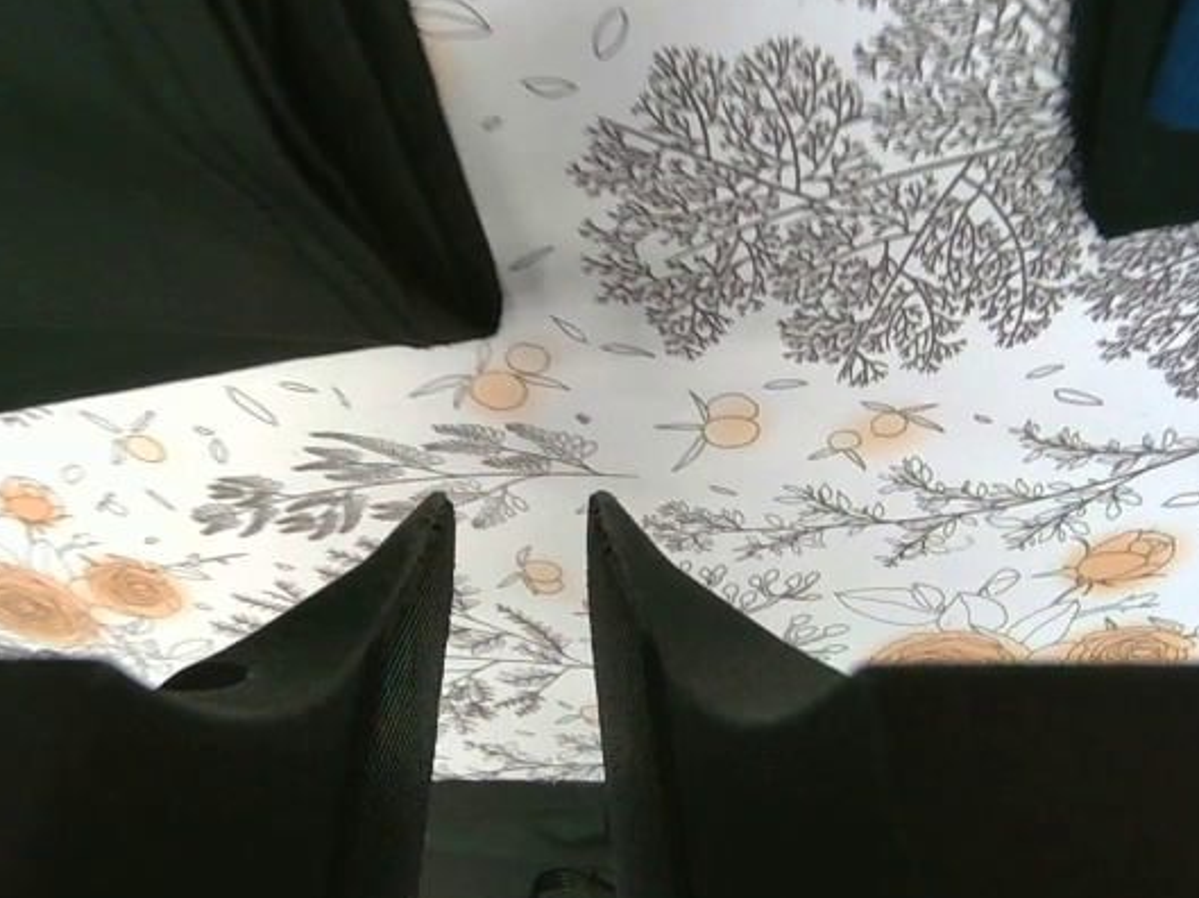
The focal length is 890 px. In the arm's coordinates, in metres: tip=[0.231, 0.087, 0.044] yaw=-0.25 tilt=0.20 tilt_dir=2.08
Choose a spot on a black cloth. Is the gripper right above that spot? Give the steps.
Black cloth: pixel (125, 139)
Where the gripper would land: (546, 371)
Offset right in the picture: about -0.069 m
Offset up in the picture: about 0.049 m
Picture right, in the arm's axes = (cos(yaw), sin(yaw)) = (cos(-0.25), sin(-0.25)) = (0.969, -0.247)
Picture up, in the arm's axes = (-sin(yaw), cos(yaw)) = (0.247, 0.969)
Move = offset right * picture right + offset up * picture up = -0.069 * (0.969, -0.247) + 0.049 * (0.247, 0.969) = (-0.055, 0.065) m
Goal = tip + move = (0.231, 0.087) + (-0.055, 0.065) = (0.176, 0.152) m
Distance to move = sqrt((-0.055)^2 + 0.065^2) = 0.085 m
Lined up (within 0.02 m)? 0.085 >= 0.02, so no
